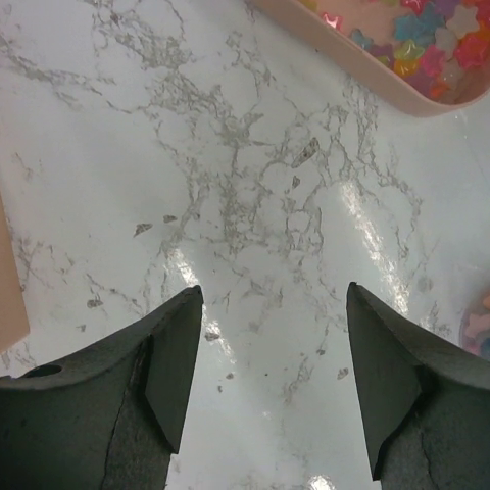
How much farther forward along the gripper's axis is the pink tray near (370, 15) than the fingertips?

about 8 in

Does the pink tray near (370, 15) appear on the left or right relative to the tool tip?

right

